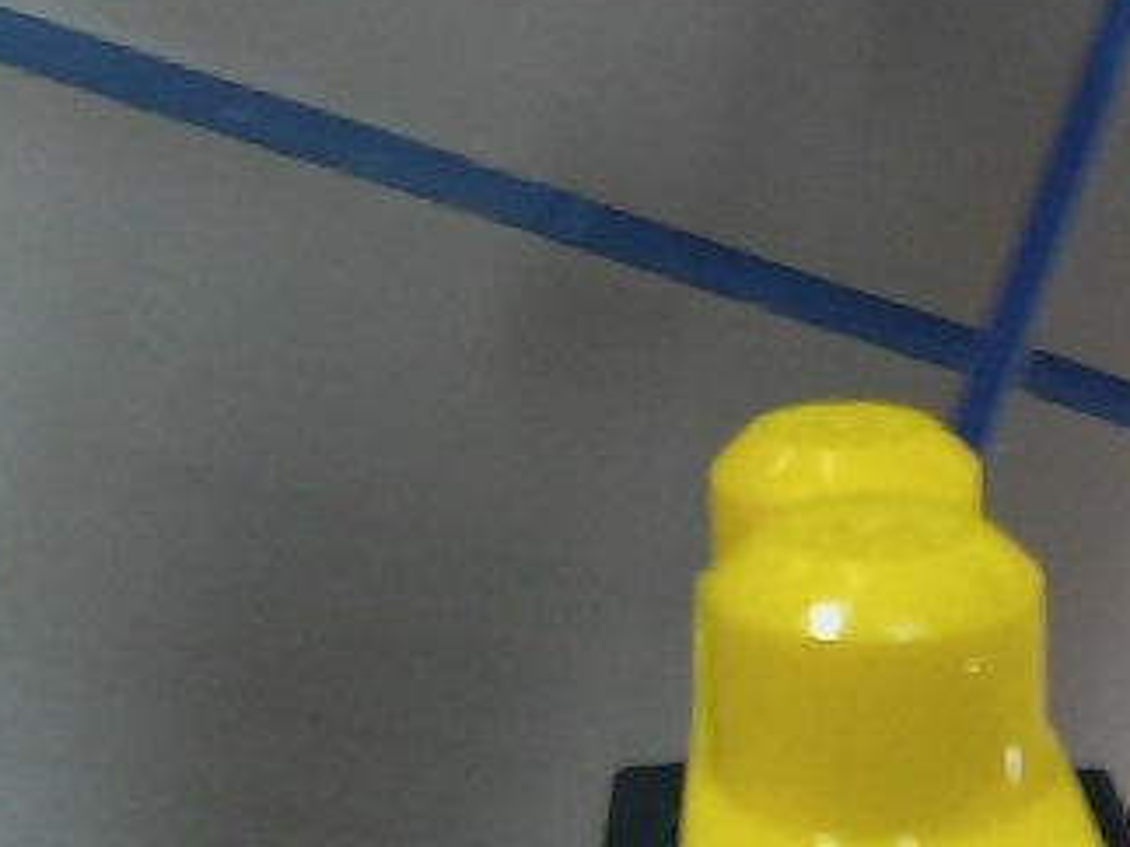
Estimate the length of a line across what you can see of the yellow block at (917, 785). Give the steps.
True span ≈ 3.2 cm
Opposite edges: (687, 785), (1075, 785)
Span in the image = 1075 - 687 = 388 px
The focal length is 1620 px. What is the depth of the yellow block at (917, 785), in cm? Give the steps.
Depth = focal length × true span / span in the image = 1620 × 3.2 / 388 = 13.4 cm
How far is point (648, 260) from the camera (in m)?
0.33
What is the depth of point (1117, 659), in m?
0.36
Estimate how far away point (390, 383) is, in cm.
32.2
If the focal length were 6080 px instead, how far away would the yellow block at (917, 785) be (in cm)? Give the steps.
Depth = focal length × true span / span in the image = 6080 × 3.2 / 388 = 50.1 cm
